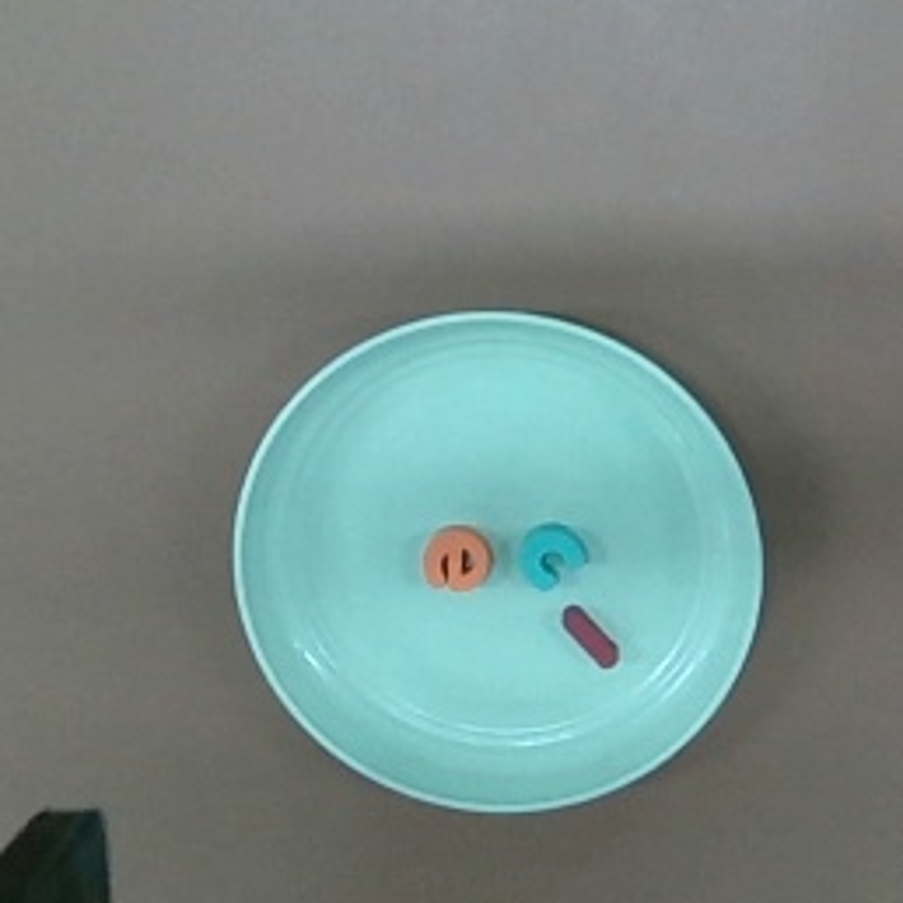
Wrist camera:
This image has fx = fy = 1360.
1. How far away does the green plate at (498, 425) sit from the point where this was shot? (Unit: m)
0.513 metres.
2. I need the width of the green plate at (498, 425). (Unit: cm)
19.6 centimetres.
